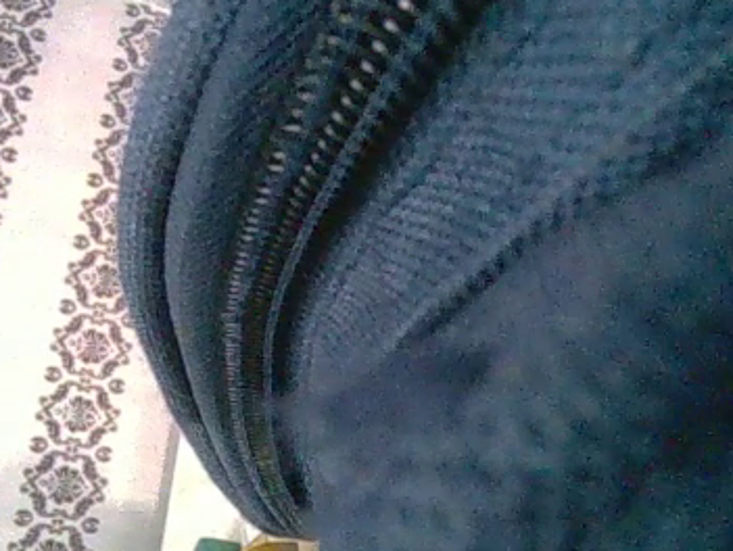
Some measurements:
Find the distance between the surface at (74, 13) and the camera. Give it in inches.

29.6

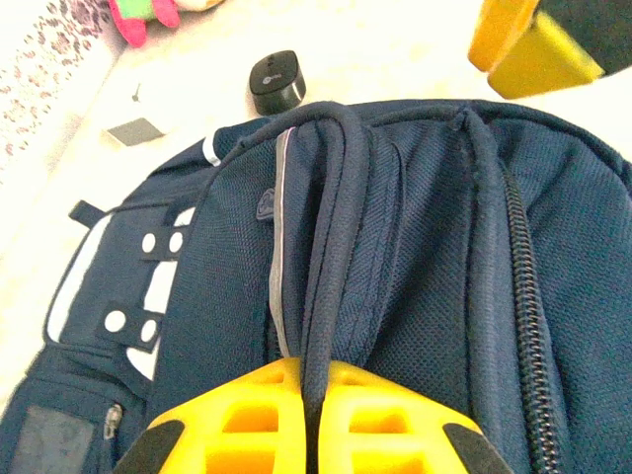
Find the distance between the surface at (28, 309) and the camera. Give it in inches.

16.2

